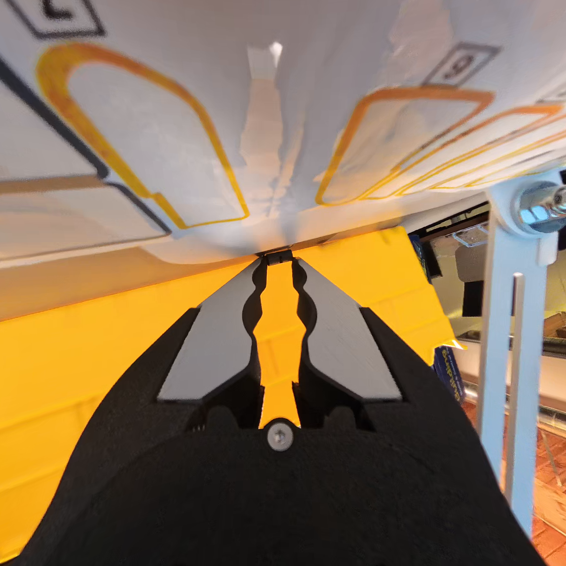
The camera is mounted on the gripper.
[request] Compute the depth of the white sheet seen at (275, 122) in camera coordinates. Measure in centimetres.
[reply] 3.7 cm
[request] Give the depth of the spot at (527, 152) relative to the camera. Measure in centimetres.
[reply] 6.4 cm
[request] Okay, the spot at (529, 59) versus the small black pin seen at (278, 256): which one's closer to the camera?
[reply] the spot at (529, 59)
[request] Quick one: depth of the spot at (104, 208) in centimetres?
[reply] 4.5 cm
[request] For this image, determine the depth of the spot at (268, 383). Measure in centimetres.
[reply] 12.6 cm
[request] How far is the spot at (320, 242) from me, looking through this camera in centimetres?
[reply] 16.1 cm
